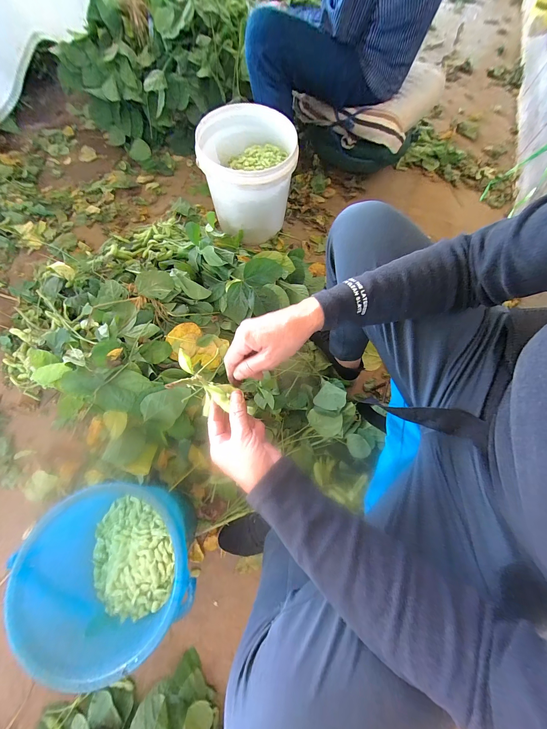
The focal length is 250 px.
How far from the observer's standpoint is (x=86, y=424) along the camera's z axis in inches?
25.29

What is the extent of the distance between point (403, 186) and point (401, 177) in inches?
1.74

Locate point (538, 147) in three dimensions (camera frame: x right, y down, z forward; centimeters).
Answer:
(92.3, -75.7, 86.3)

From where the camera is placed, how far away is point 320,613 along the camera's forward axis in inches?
8.97

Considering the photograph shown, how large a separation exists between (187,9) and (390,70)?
0.61m

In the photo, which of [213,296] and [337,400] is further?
[213,296]

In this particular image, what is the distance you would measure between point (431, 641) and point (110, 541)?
575mm

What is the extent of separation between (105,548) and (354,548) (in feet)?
1.78

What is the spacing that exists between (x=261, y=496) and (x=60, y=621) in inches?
18.05

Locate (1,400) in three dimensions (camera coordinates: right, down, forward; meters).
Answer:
(-0.739, 0.096, 0.672)

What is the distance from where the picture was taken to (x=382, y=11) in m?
0.53

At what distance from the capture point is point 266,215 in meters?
0.79

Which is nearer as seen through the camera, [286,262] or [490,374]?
[490,374]

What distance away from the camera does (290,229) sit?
0.92 meters

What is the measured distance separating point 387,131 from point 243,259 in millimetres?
597

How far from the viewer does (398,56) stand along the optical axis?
0.64m

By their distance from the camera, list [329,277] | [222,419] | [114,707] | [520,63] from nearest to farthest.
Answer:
[222,419] → [329,277] → [114,707] → [520,63]

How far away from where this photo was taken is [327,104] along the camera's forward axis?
0.78 meters

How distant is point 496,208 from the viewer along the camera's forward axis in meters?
0.91

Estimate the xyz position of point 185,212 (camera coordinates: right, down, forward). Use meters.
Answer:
(-0.314, -0.546, 0.889)

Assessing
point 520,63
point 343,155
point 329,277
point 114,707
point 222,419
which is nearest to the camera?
point 222,419

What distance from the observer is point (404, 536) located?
0.30 m

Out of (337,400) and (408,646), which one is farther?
(337,400)
